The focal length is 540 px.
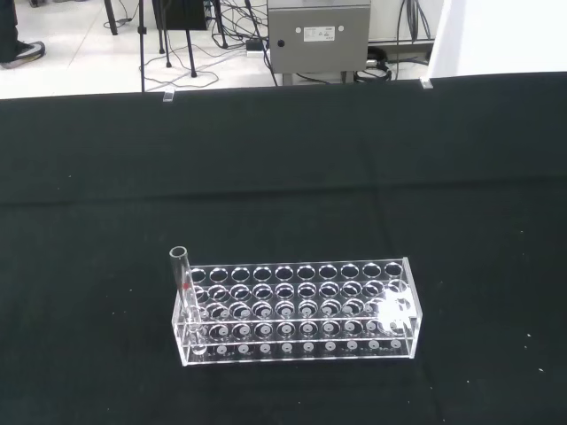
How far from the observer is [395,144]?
2.972ft

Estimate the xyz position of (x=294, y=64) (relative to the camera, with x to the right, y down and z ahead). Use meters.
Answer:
(0.036, -0.631, 2.288)

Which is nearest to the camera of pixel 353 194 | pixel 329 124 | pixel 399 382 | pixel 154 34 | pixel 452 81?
pixel 399 382

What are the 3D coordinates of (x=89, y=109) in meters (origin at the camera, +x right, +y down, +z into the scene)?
(-0.369, -0.195, 1.020)

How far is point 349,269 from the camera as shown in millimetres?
595

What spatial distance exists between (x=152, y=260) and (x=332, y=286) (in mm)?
257

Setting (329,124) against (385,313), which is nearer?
(385,313)

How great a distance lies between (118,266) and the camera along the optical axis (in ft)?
2.302

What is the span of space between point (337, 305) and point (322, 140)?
413 millimetres

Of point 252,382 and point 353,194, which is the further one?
point 353,194

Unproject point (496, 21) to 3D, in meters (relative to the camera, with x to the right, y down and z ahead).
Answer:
(0.626, -0.572, 1.627)

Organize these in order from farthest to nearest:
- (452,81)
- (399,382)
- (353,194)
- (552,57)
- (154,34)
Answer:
(154,34) > (552,57) > (452,81) > (353,194) > (399,382)

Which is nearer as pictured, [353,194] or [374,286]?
[374,286]

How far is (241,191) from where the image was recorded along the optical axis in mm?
816

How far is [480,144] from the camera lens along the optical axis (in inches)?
35.36

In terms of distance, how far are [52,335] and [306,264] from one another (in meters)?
0.300

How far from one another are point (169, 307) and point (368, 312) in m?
0.238

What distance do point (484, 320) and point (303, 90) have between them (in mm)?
598

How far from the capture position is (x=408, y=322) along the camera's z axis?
1.852 ft

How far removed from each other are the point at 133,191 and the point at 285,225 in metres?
0.246

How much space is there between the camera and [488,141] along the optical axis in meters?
0.907

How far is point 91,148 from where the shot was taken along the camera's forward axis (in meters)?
0.918

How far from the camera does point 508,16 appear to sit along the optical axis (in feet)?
5.184
